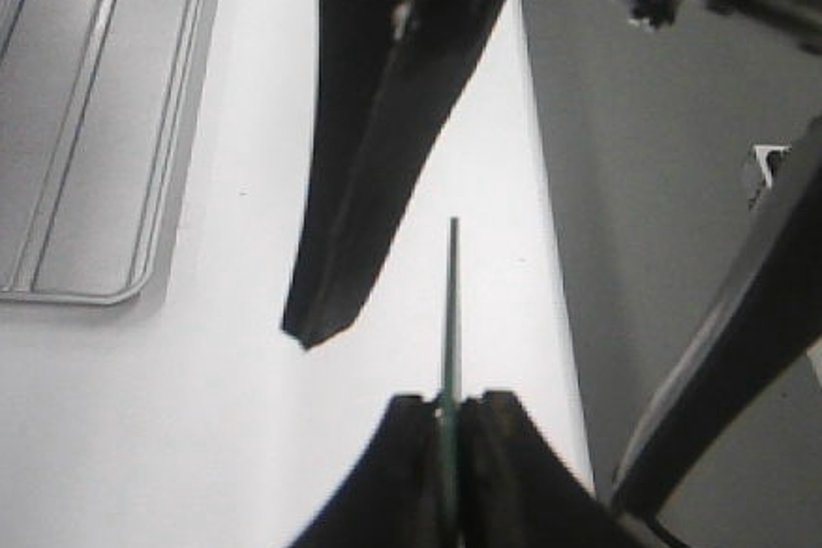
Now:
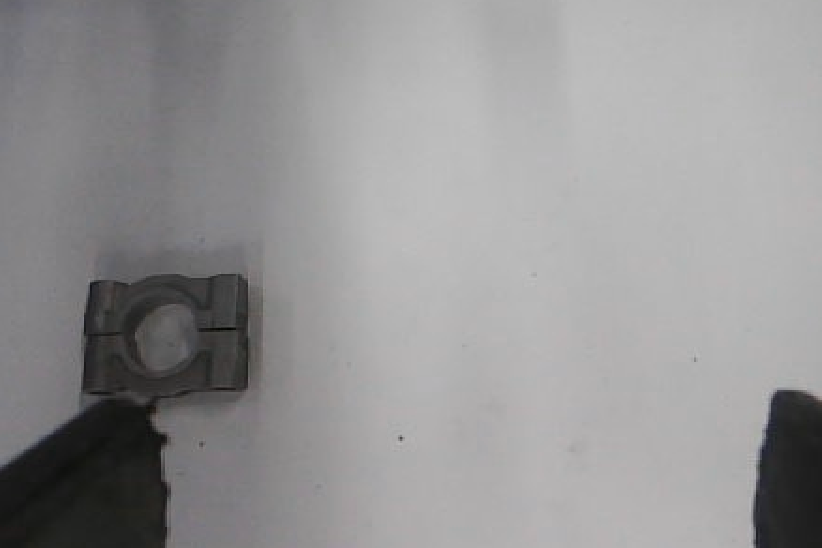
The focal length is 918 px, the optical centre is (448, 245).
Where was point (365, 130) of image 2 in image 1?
[135, 500]
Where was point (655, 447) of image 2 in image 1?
out of view
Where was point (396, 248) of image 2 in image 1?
out of view
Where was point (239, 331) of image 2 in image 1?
out of view
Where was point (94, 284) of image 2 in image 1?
out of view
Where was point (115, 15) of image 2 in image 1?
out of view
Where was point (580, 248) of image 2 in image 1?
out of view
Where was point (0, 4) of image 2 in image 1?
out of view
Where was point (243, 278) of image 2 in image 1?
out of view
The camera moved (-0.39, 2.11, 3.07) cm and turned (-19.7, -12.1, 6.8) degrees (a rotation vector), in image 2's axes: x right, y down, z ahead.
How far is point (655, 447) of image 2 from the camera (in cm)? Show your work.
Same point in image 1: out of view, so can't triangulate
Estimated depth ~ 29.1 cm
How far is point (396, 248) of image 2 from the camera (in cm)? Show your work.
Same point in image 1: out of view, so can't triangulate
Estimated depth ~ 31.8 cm
